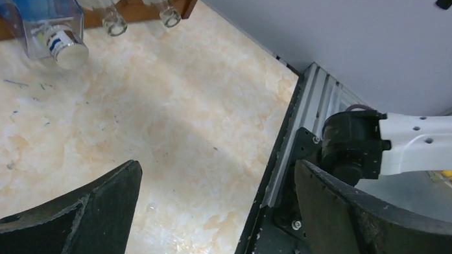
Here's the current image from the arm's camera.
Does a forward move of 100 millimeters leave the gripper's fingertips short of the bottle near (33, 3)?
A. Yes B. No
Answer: A
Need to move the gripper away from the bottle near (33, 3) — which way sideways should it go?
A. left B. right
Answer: B
